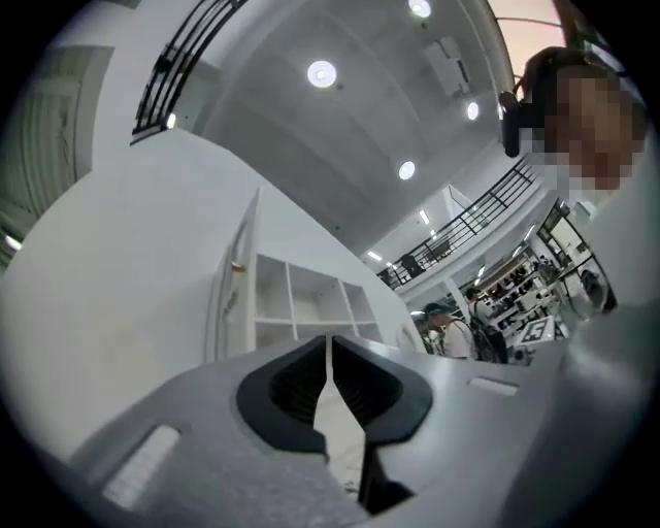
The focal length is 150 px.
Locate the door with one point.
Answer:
(240,278)

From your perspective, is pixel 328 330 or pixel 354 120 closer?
pixel 328 330

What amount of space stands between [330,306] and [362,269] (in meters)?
1.327

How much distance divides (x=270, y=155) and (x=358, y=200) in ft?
10.761

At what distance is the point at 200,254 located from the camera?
0.705 meters

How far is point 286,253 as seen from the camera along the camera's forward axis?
1.262 meters

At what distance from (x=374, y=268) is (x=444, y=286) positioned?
10.299 ft

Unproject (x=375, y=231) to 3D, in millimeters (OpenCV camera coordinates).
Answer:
(1944, -1248, 6302)

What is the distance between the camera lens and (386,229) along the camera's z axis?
20.130 feet

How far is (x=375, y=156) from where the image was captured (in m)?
4.336

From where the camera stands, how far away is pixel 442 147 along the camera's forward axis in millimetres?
3919

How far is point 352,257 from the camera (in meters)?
2.257

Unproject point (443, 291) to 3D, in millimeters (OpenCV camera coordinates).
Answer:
(3799, 1000, 4445)

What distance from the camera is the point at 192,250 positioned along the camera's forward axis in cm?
67.7

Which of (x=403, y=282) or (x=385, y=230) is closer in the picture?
(x=403, y=282)

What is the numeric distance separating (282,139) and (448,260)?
5771mm

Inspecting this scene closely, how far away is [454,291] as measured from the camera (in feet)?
11.476

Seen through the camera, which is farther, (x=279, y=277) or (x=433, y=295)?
(x=433, y=295)
